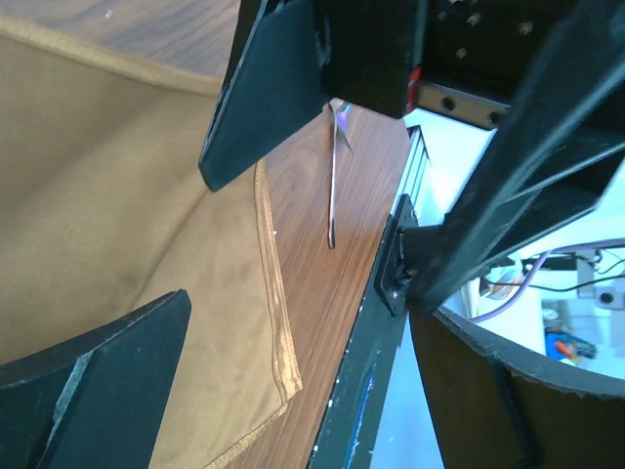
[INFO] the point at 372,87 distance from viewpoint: 16.4 cm
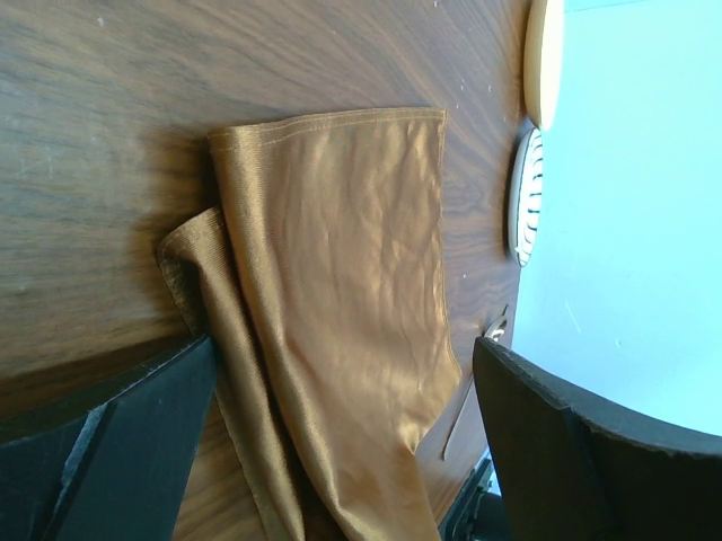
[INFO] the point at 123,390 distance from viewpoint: 9.4 cm
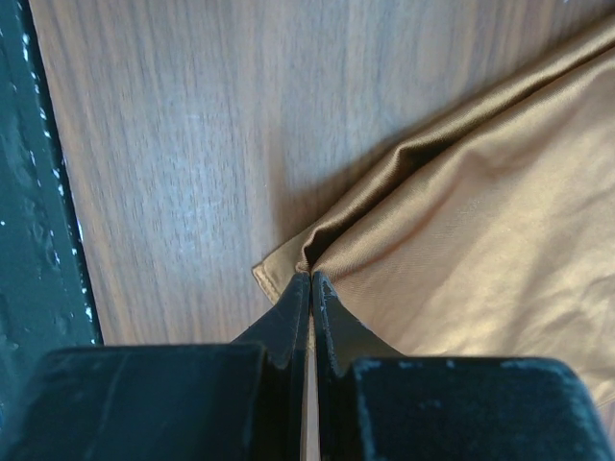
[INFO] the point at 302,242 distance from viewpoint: 19.9 cm
